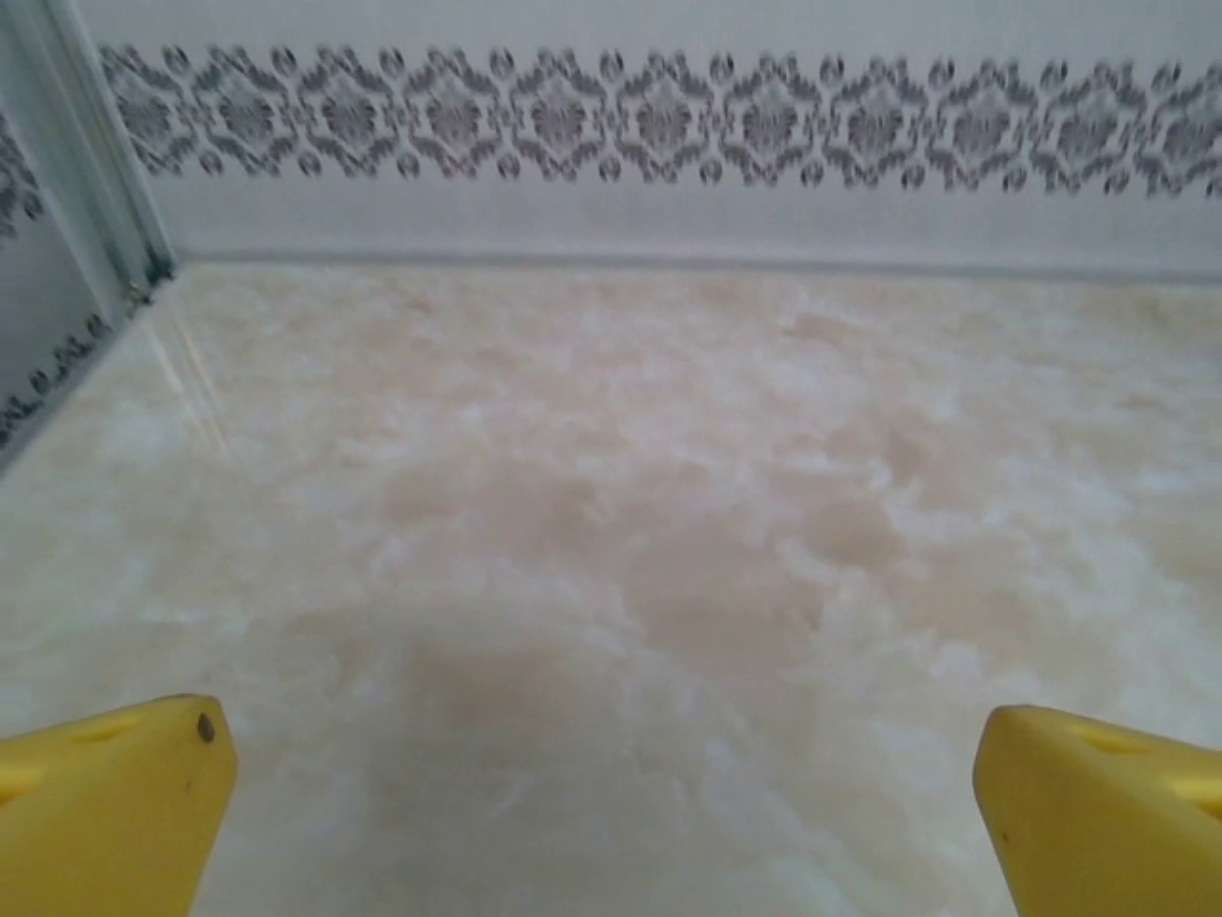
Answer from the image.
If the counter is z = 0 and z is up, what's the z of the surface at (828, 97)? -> Its height is 8.7 centimeters.
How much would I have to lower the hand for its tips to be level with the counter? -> I'd estimate 13.2 centimeters.
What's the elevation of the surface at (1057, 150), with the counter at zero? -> Its height is 6.1 centimeters.
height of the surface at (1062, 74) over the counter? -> Its height is 10.1 centimeters.
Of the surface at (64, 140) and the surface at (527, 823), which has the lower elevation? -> The surface at (527, 823) is lower.
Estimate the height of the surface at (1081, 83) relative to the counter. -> It's 9.6 centimeters up.
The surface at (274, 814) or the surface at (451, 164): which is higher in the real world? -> It's the surface at (451, 164).
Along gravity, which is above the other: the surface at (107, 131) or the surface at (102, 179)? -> It's the surface at (107, 131).
